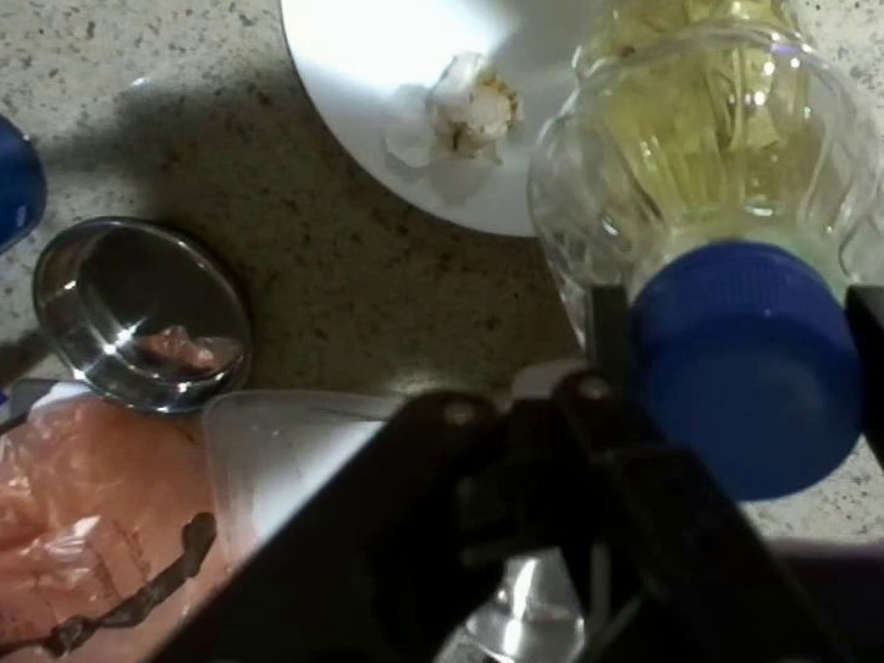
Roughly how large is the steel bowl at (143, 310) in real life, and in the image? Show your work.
Physical size ≈ 13.0 cm
Edge pixels: (90, 219), (197, 410)
Size in pixels = √((197 − 90)² + (410 − 219)²) = 219 px
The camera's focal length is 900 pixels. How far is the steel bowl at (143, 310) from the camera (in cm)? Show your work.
Distance from the camera = focal length × physical size ÷ size in pixels = 900 × 13.0 ÷ 219 = 53.4 cm
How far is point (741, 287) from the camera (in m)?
0.15
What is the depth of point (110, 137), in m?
0.50
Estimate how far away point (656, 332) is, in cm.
15.4
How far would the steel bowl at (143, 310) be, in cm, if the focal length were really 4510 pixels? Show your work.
Distance from the camera = focal length × physical size ÷ size in pixels = 4510 × 13.0 ÷ 219 = 267.7 cm
